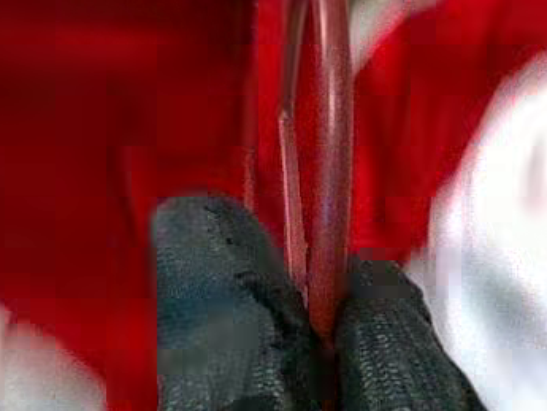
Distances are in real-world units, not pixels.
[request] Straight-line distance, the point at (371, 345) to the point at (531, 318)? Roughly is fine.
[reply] 12 cm
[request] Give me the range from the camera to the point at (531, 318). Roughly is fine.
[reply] 17 cm
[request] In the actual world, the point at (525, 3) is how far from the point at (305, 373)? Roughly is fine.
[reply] 27 cm
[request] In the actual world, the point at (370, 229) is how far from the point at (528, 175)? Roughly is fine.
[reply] 9 cm
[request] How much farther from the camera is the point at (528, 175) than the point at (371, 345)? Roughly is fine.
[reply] 13 cm
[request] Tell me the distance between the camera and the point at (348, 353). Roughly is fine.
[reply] 7 cm
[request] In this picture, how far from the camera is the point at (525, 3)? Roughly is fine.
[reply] 29 cm
